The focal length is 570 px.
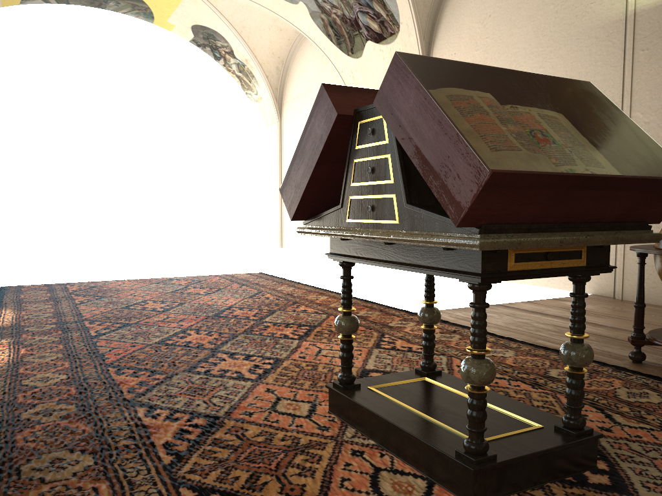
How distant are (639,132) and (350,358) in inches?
77.9

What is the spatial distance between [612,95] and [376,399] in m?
7.15

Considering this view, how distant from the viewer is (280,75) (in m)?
18.5

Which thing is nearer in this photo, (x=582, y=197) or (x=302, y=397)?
(x=582, y=197)

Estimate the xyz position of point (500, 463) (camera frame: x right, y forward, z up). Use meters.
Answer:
(0.73, 2.48, -0.88)

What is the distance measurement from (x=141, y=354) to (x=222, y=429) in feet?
6.60

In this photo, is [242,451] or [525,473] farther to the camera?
[242,451]

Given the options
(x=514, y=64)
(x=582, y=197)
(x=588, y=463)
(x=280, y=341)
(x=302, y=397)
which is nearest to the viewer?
(x=582, y=197)

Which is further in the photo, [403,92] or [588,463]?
[588,463]

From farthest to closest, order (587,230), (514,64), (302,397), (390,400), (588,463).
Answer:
1. (514,64)
2. (302,397)
3. (390,400)
4. (588,463)
5. (587,230)

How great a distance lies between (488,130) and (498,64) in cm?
902

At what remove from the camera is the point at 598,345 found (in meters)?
5.50

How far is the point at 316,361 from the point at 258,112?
16568mm

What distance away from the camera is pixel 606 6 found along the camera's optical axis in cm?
842

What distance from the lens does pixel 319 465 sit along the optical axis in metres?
2.85

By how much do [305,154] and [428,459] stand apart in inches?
69.1

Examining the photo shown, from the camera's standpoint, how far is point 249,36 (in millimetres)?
17135

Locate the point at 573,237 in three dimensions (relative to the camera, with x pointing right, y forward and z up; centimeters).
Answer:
(100, 238, 9)

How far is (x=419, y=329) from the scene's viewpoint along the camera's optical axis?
6093 millimetres

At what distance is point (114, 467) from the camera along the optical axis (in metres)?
2.83

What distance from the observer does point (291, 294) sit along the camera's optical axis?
858cm

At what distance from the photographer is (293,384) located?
4.18 meters

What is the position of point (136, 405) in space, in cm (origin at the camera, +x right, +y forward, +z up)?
(-126, 372, -95)
